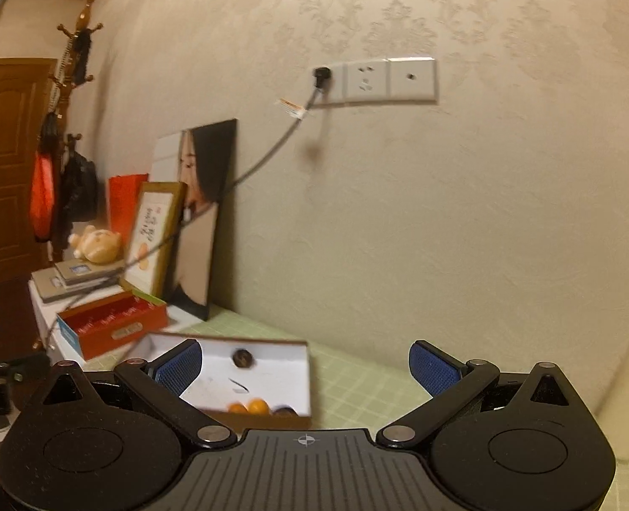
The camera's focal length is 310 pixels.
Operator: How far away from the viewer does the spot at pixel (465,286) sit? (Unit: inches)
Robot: 19.5
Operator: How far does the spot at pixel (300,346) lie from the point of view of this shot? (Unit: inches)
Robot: 22.5
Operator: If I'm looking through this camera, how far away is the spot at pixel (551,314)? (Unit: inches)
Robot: 16.2
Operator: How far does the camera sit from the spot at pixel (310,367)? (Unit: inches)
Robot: 22.2
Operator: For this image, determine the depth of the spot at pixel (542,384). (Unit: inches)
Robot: 2.8
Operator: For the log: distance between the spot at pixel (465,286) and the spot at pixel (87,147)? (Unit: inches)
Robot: 73.6
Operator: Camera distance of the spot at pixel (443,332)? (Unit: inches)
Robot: 20.8
